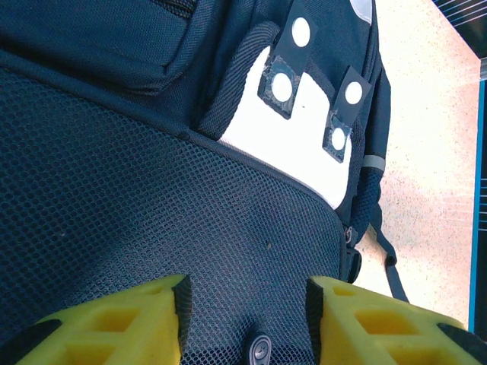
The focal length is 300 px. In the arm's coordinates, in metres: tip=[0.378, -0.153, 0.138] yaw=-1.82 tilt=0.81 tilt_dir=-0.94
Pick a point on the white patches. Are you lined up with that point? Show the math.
White patches: pixel (304, 145)
Spot straight below the gripper: (206, 278)
Error right in the picture ≈ 0.054 m
Error up in the picture ≈ 0.061 m
Picture right, in the arm's axes = (cos(yaw), sin(yaw)) = (cos(-1.82), sin(-1.82)) = (-0.247, -0.969)
Picture up, in the arm's axes = (-sin(yaw), cos(yaw)) = (0.969, -0.247)
Move = error right × picture right + error up × picture up = 0.054 × (-0.247, -0.969) + 0.061 × (0.969, -0.247) = (0.046, -0.067) m
New position = tip + move = (0.378, -0.153) + (0.046, -0.067) = (0.424, -0.220) m
Length of the move = √(0.046² + (-0.067)²) = 0.081 m
Lined up (within 0.02 m)? 0.081 ≥ 0.02, so no
